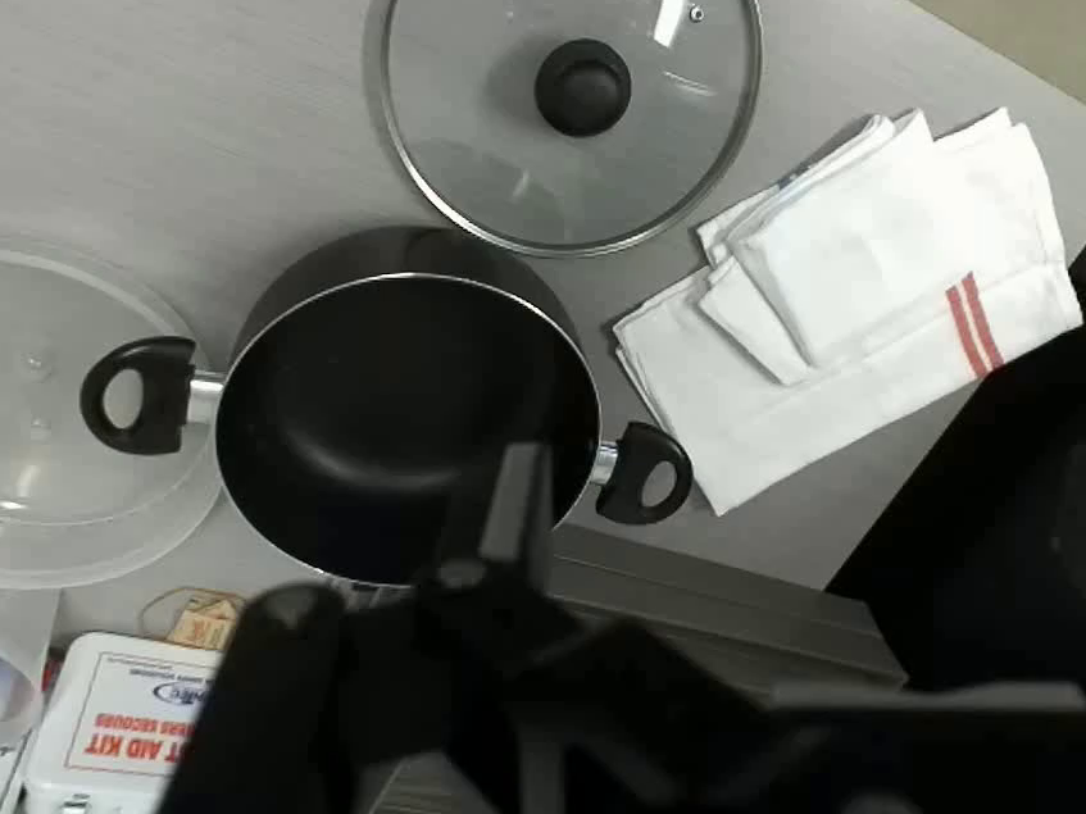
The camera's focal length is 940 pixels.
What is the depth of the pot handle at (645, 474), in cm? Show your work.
Real span ≈ 5.8 cm
Opposite edges: (611, 470), (692, 481)
Apparent span = √((692 - 611)² + (481 - 470)²) = 82 px
Distance = focal length · real span / apparent span = 940 · 5.8 / 82 = 66.5 cm
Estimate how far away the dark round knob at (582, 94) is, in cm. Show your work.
Real span ≈ 5.5 cm
Opposite edges: (582, 40), (582, 136)
Apparent span = 136 - 40 = 96 px
Distance = focal length · real span / apparent span = 940 · 5.5 / 96 = 53.9 cm
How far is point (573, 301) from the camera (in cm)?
68.3
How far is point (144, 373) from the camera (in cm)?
53.8
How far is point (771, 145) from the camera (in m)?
0.651
